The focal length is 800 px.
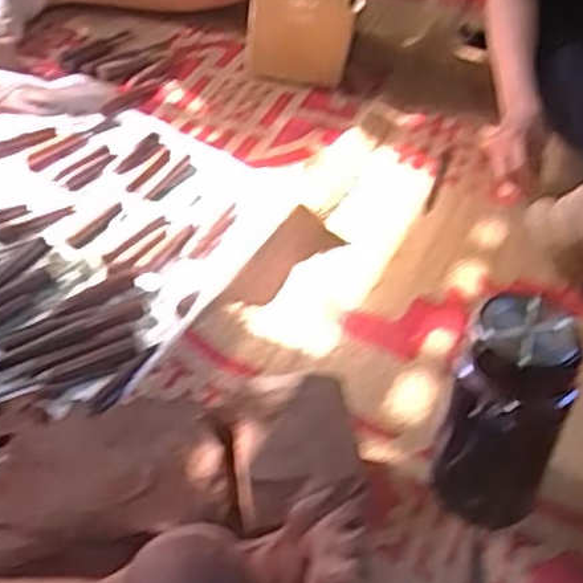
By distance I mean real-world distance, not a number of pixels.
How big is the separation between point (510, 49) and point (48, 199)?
0.733m

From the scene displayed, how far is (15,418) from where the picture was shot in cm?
70.9

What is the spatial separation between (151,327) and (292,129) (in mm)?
453

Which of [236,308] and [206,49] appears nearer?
[236,308]

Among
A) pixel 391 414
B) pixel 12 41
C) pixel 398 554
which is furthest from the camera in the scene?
pixel 12 41

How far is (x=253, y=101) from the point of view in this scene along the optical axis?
1.252 meters

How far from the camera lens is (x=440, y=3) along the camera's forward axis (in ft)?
5.007

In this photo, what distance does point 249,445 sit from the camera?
69.8 cm

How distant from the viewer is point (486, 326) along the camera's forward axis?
2.174ft

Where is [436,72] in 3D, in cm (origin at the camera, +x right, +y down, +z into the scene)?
(24.9, -37.9, 134.6)

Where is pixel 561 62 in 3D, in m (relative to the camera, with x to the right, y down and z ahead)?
(0.356, -0.304, 1.040)

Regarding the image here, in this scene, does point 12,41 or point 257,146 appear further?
point 12,41

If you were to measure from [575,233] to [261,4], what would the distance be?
614 mm

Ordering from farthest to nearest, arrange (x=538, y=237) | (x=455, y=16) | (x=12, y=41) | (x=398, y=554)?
(x=455, y=16)
(x=12, y=41)
(x=538, y=237)
(x=398, y=554)

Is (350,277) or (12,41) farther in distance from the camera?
(12,41)

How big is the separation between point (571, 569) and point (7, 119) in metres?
0.916

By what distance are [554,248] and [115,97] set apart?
2.251 ft

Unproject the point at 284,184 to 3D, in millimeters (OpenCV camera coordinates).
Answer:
(-10, -146, 1069)

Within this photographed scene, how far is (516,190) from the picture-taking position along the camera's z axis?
1084 millimetres

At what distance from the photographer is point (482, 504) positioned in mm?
714

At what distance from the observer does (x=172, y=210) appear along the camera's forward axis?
3.350ft

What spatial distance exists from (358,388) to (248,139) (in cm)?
48.0

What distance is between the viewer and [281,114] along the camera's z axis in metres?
1.217
